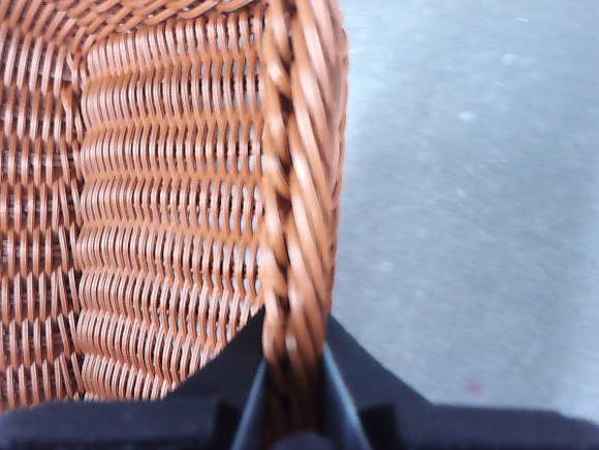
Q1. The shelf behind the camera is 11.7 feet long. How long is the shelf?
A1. 11.7 feet

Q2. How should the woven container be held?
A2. Firmly by its thick rim.

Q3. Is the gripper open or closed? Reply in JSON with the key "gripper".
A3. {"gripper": "open"}

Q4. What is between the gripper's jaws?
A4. The woven rim of the basket is between the gripper's jaws.

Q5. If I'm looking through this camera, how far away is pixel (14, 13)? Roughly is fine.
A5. about 0.21 m

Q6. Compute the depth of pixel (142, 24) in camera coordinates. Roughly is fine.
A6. about 0.21 m

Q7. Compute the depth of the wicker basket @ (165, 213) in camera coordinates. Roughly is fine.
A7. about 0.20 m

